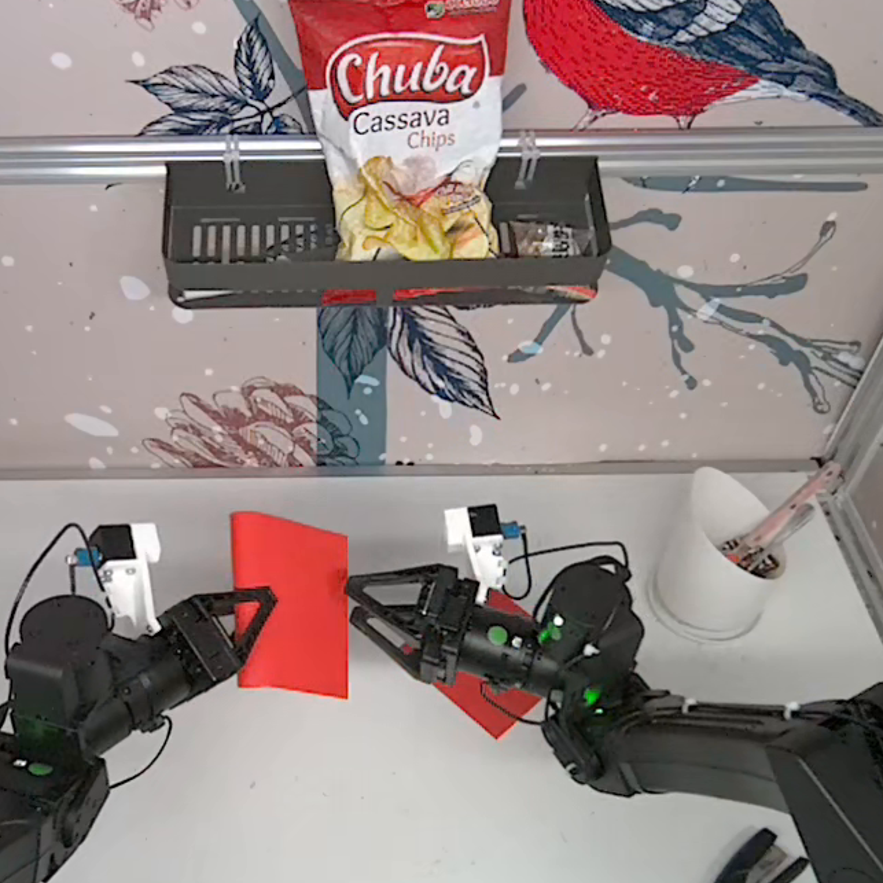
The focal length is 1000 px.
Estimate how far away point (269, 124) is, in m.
0.971
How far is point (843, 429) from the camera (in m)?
1.221
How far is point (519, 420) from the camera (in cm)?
124.4
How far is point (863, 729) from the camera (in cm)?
56.4
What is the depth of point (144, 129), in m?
0.969
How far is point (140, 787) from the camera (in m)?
0.749
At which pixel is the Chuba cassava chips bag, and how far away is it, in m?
(405, 72), 0.809 m
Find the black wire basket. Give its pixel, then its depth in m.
(238, 234), 0.956 m
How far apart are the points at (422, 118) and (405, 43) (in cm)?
6.3
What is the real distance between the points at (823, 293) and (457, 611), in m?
0.667
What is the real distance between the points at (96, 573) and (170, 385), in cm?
49.7
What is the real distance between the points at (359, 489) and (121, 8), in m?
0.603
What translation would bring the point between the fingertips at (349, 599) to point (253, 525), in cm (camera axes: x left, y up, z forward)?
8.0, 6.2, -0.3
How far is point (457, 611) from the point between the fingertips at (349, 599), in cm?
10.4
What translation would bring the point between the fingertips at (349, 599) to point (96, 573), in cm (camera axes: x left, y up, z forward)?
19.2, 2.4, -9.1
